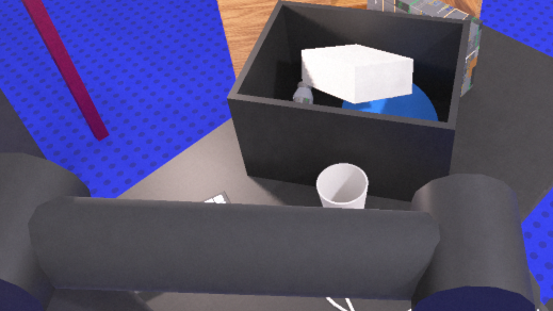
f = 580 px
Prompt: What's the camera's distance to the point at (357, 164)?
Options: 327.6 cm | 61.5 cm | 107.4 cm | 187.6 cm
Response: 107.4 cm

Prompt: which of the box at (357, 72) and the point at (437, 93) does the camera see from farther away
Options: the point at (437, 93) | the box at (357, 72)
Response: the point at (437, 93)

Prompt: What's the distance from my viewpoint to the cup at (342, 186)?
Options: 220.6 cm | 53.7 cm | 108.8 cm
Response: 108.8 cm

Prompt: I'm wondering how far the box at (357, 72) is from the point at (437, 93).
Options: 150.0 cm | 70.8 cm | 33.4 cm | 15.8 cm
Response: 33.4 cm

Prompt: Tell me the distance between the camera and the point at (303, 133).
Options: 105.4 cm | 182.4 cm | 60.9 cm | 35.2 cm
Response: 105.4 cm

Prompt: Quick one: depth of the point at (400, 239)?
Options: 43.8 cm | 79.7 cm
Response: 43.8 cm

Prompt: How far is the point at (413, 191) from where the picture was taken?
Options: 32.2 cm | 59.0 cm | 108.3 cm | 17.6 cm
Response: 108.3 cm

